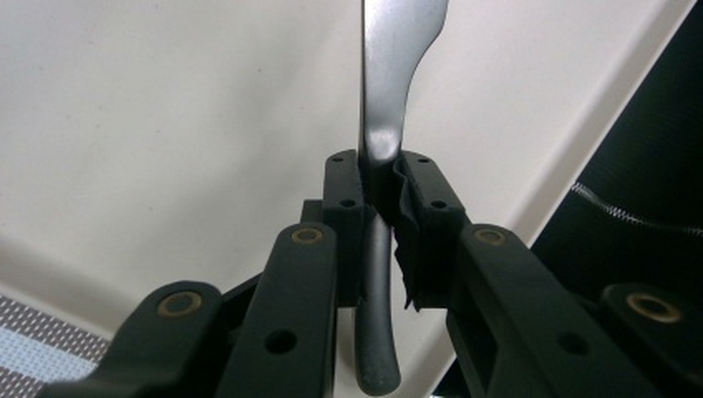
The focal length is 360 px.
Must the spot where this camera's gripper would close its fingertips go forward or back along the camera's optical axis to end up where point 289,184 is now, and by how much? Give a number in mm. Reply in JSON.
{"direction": "forward", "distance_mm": 22}

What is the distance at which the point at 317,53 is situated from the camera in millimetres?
130

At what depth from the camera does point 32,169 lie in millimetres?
105

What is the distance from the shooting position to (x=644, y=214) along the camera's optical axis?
21.3 centimetres

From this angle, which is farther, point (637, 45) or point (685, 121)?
point (685, 121)

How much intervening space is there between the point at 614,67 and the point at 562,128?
0.046 m

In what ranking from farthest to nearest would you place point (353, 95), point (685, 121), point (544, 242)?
point (685, 121), point (544, 242), point (353, 95)

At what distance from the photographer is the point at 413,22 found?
0.294ft

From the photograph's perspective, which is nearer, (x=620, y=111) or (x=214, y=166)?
(x=214, y=166)

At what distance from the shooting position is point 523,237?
0.172 metres

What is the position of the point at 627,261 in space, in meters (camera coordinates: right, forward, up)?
(0.165, 0.214, -0.037)

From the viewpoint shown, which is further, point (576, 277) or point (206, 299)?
point (576, 277)

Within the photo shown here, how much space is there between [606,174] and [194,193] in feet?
0.678

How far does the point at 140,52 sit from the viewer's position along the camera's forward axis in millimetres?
110

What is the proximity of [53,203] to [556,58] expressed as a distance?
0.692ft

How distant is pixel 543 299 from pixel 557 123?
15.1cm

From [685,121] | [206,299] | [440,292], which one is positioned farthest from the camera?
[685,121]

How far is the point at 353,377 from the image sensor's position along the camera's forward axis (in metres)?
0.157

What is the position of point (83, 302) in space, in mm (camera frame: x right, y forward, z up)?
(-86, 115, -33)

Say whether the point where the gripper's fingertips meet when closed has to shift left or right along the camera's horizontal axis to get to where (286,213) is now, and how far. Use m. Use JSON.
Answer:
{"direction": "left", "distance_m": 0.034}

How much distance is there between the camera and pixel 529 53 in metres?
0.166

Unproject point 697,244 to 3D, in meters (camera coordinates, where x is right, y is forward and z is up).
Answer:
(0.226, 0.234, -0.030)

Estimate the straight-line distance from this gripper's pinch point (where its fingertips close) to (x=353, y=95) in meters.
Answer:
0.050

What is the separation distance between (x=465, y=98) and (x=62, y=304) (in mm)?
167

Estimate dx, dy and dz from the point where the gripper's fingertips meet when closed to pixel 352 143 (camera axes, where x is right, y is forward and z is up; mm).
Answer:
(-10, 29, 24)

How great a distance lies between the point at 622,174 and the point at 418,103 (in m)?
0.138

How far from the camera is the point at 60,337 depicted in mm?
117
